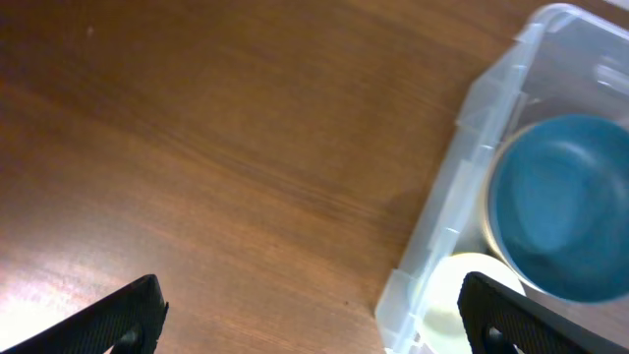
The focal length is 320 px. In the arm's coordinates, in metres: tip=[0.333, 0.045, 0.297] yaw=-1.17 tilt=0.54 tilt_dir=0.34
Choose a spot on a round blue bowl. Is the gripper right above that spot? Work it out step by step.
Round blue bowl: pixel (557, 188)
Where the gripper would land: (304, 223)
Gap right in the picture: about 0.311 m
Gap up in the picture: about 0.047 m
Picture right, in the arm's axes = (cos(yaw), sin(yaw)) = (cos(-1.17), sin(-1.17)) = (0.390, -0.921)
Picture up, in the arm's axes = (-sin(yaw), cos(yaw)) = (0.921, 0.390)
Move = gap right * picture right + gap up * picture up = 0.311 * (0.390, -0.921) + 0.047 * (0.921, 0.390) = (0.165, -0.268) m
Target = tip + move = (0.333, 0.045) + (0.165, -0.268) = (0.498, -0.223) m
Length of the move = sqrt(0.165^2 + (-0.268)^2) = 0.315 m
Lined up (within 0.02 m)? 0.315 >= 0.02, so no
